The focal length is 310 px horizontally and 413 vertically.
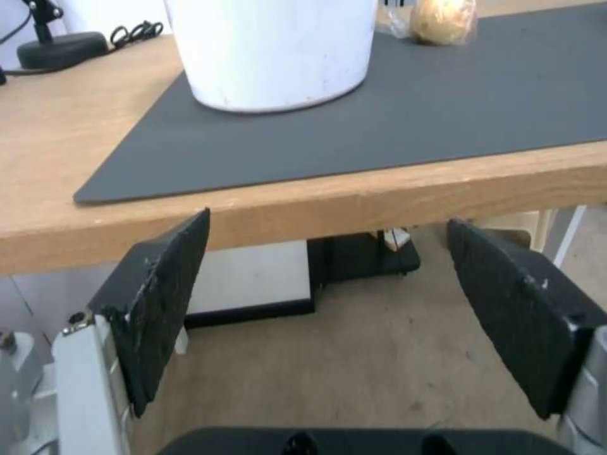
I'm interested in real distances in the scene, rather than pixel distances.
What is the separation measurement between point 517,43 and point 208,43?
356mm

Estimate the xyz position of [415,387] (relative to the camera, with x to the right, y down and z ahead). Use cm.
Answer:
(34.2, 35.9, 93.2)

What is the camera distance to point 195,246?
117 mm

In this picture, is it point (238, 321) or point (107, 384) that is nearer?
point (107, 384)

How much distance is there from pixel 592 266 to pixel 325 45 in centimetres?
151.4

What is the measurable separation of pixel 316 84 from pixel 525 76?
0.20 m

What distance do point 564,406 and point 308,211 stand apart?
0.14 metres

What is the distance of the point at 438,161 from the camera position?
0.20 m

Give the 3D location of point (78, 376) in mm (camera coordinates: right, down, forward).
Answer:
(-48, 24, 66)

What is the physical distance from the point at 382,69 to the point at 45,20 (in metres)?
0.63

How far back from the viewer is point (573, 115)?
222 mm

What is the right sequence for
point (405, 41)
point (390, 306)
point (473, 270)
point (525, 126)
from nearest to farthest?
point (473, 270) < point (525, 126) < point (405, 41) < point (390, 306)

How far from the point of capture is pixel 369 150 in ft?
0.71

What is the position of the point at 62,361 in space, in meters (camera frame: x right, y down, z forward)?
(-0.054, 0.022, 0.068)

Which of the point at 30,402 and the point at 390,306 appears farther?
the point at 390,306

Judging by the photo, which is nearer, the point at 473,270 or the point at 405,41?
the point at 473,270

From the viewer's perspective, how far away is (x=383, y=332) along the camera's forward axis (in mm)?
1078

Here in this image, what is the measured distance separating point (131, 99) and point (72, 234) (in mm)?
219

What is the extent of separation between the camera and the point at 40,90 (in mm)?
444

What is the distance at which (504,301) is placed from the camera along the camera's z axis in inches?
3.61

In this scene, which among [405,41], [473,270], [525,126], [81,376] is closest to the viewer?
[81,376]

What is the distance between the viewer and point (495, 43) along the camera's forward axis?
37.1 cm

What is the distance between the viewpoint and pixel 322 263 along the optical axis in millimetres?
1244
